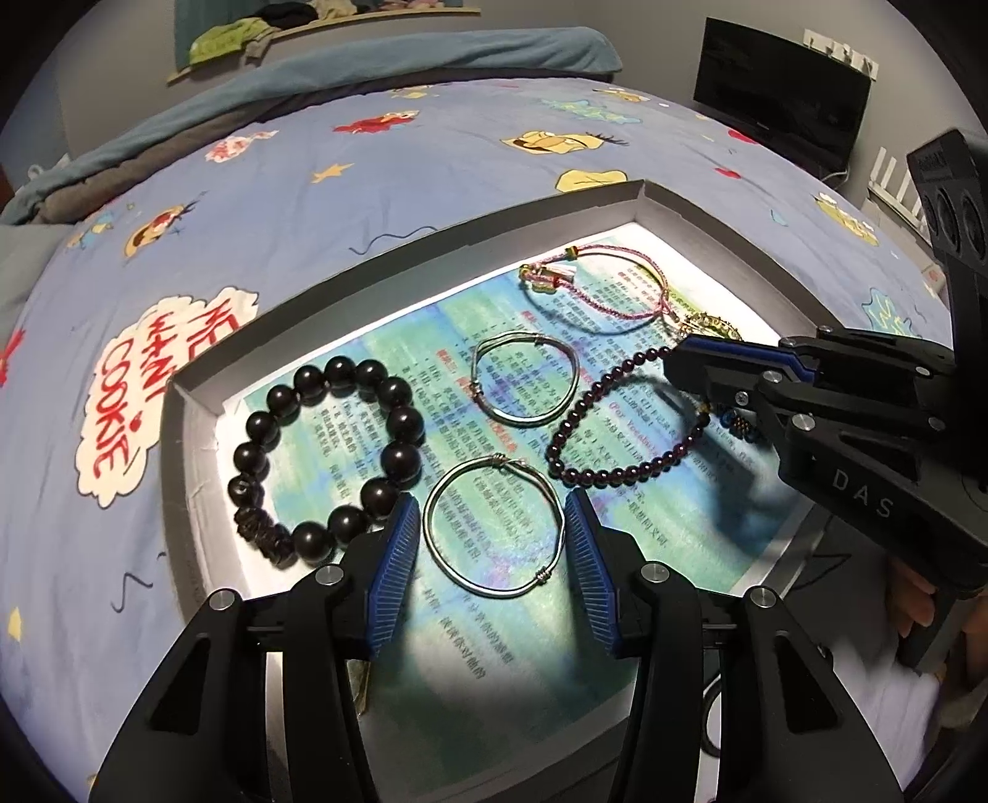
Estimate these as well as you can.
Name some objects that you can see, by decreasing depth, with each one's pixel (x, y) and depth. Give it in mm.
silver bangle: [487, 344], 167 mm
silver bangle: [520, 467], 135 mm
black bead bracelet: [313, 542], 110 mm
gray cardboard tray: [200, 536], 102 mm

